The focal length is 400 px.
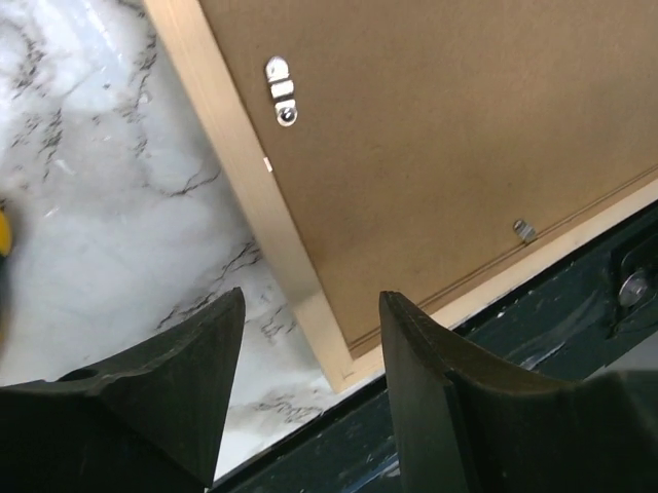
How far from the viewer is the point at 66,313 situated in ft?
0.512

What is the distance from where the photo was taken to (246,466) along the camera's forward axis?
0.223 meters

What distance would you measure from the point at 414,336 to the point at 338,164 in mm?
88

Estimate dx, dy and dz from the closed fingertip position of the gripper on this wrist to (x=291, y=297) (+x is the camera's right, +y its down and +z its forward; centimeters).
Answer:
(-1.0, 0.0, 2.0)

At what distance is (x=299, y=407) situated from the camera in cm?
22.2

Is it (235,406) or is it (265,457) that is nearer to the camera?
(235,406)

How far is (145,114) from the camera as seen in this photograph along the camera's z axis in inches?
5.56

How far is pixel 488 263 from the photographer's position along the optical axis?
0.718ft

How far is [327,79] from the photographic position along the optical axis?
0.492 feet

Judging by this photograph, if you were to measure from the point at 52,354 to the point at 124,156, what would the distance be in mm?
86

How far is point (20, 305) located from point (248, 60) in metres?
0.123

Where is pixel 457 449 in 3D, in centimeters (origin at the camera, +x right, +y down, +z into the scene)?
(2.1, 3.3, 6.6)

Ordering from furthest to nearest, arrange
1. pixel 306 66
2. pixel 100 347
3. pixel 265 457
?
pixel 265 457, pixel 100 347, pixel 306 66

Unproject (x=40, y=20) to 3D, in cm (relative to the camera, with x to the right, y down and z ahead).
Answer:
(-8.9, -7.0, 12.1)

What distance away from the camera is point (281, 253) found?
15.9 cm

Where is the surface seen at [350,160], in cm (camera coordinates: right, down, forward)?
(0.8, -3.7, 16.6)

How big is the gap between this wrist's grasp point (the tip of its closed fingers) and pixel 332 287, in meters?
0.039

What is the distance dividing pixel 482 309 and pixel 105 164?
0.216 m

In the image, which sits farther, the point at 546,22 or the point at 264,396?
the point at 264,396

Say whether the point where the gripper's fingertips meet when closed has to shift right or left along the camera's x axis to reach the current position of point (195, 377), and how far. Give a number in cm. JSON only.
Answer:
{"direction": "left", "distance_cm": 2.5}

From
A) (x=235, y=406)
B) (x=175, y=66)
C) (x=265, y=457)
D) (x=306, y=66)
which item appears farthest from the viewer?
(x=265, y=457)

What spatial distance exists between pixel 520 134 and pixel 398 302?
0.121 metres

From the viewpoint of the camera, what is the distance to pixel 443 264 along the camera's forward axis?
0.681 ft

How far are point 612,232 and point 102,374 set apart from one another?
30.6 centimetres

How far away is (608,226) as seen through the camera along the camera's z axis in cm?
23.5

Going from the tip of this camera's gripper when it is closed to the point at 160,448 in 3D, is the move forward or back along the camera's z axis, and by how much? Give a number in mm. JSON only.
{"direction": "back", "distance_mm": 76}

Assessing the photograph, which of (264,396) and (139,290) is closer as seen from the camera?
(139,290)
